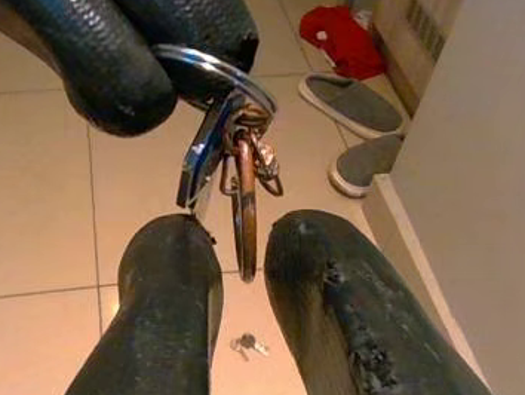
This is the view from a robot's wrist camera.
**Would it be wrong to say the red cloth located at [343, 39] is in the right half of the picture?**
no

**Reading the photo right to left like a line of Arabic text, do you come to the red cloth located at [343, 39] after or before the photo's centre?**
before

